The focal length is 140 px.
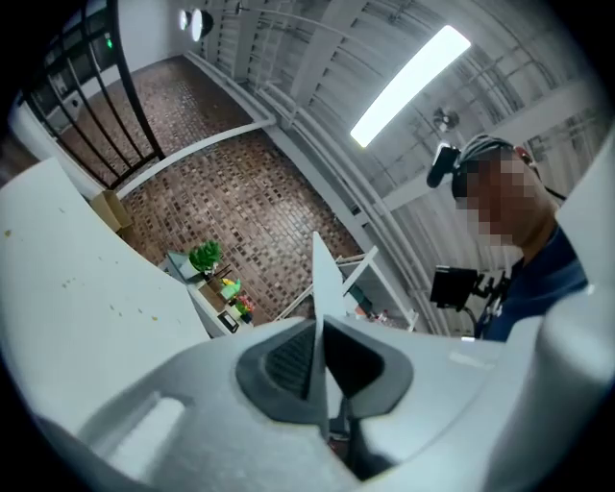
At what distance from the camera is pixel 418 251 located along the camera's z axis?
1903 mm

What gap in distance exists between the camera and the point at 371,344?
0.067 metres

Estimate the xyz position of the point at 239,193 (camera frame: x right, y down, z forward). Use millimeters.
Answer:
(-810, -529, 1432)

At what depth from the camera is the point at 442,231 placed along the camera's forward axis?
4.786 feet

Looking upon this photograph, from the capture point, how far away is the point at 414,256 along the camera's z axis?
5.287 ft

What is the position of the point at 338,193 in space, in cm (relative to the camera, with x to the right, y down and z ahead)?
(34.6, -68.5, 197.0)

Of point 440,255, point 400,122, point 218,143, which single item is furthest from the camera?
point 440,255

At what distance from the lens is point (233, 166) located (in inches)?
57.11

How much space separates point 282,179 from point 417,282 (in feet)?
7.703

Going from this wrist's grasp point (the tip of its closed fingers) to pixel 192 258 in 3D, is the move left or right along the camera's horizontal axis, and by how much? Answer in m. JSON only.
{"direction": "left", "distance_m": 0.686}

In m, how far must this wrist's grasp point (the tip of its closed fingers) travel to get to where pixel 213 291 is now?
1.031

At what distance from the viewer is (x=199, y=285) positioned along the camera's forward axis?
2.533 feet

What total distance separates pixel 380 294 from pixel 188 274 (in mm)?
1549

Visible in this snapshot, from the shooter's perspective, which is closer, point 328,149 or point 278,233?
point 278,233

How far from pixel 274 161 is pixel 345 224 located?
4.047ft

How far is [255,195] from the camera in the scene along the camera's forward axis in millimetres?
1498

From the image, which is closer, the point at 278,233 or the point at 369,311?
the point at 369,311

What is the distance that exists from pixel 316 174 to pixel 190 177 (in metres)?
1.553

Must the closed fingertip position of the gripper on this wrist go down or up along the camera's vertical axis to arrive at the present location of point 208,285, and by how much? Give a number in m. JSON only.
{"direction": "down", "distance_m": 0.216}

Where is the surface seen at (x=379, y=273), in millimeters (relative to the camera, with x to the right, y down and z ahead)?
(573, 277, 1201)

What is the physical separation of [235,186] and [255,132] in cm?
95.7

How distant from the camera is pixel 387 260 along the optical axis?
6.785ft

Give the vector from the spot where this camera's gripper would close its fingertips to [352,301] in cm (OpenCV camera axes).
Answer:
(28.0, 39.7, 92.5)

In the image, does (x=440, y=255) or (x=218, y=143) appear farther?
(x=440, y=255)

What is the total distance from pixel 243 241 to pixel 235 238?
82 mm

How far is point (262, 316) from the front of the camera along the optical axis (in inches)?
50.02

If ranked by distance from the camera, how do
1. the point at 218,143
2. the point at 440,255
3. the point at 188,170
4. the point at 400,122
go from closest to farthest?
the point at 400,122, the point at 188,170, the point at 218,143, the point at 440,255
